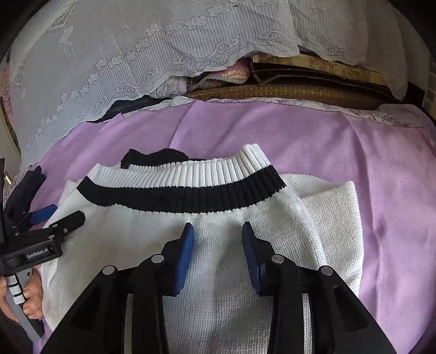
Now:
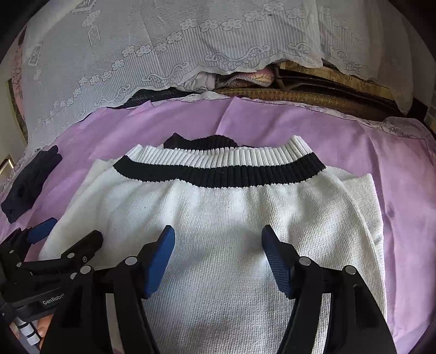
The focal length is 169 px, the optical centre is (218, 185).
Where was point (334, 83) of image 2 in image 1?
[316, 72]
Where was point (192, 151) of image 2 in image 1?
[143, 169]
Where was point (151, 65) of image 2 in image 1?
[124, 75]
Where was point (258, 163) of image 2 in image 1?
[201, 183]
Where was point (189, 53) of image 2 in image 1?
[157, 58]
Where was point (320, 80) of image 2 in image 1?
[300, 69]
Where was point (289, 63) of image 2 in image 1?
[262, 55]
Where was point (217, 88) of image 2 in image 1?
[190, 91]
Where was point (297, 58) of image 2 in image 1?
[269, 49]
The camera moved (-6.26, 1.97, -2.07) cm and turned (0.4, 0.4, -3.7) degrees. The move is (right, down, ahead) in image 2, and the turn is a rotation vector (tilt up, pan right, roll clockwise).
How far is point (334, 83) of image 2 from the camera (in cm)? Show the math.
Match in image 1: (316, 72)
Lens distortion: too large to triangulate
Depth by eye ≈ 32.1 cm
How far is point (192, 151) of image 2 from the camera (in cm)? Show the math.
Match in image 1: (143, 169)
Lens distortion: too large to triangulate
Depth by eye ≈ 22.2 cm
